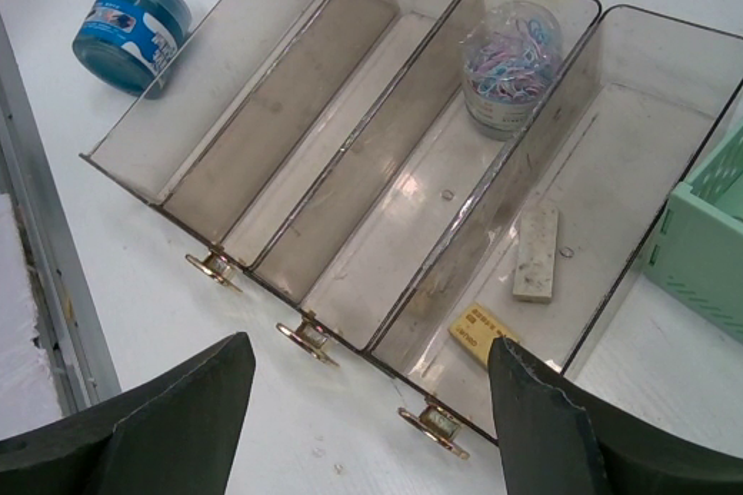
- distance from camera to the yellow eraser near (x=476, y=329) in cm?
- About 29.6 cm.
- distance from camera to the four-compartment tray near (x=312, y=143) in cm?
- About 38.8 cm.
- distance from camera to the jar near (x=137, y=23) in cm?
- About 40.8 cm.
- distance from camera to the small speckled white eraser block near (x=533, y=273) in cm?
- About 29.9 cm.
- Judging by the image, how wide do you think the small speckled white eraser block near (x=533, y=273) is in cm?
- About 2.0 cm.
